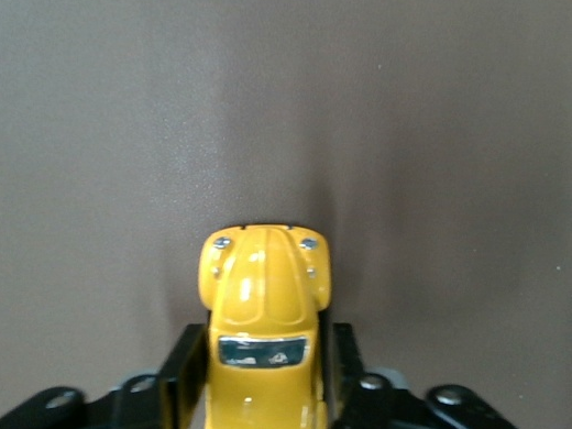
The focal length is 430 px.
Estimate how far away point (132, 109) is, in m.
0.162
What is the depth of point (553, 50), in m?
0.161
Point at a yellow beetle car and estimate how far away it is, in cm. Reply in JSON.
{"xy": [264, 273], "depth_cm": 14.5}
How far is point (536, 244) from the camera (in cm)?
16.6
